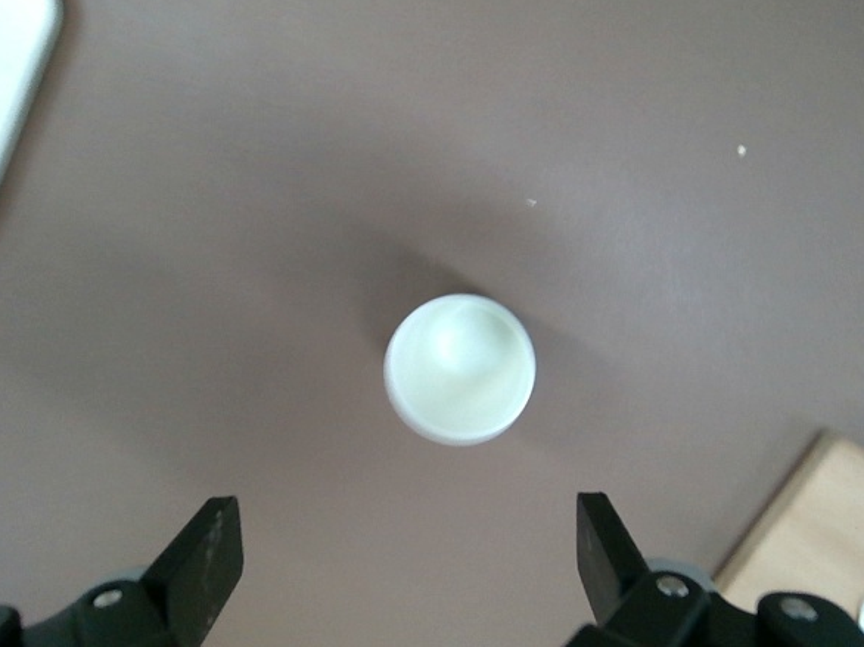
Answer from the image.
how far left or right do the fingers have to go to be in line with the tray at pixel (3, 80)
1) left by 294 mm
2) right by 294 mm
1) left by 294 mm
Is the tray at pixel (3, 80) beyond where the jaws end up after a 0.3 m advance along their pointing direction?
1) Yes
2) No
2) No
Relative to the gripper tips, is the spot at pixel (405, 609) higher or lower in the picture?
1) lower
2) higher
1) lower
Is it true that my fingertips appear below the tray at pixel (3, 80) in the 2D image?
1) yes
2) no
1) yes
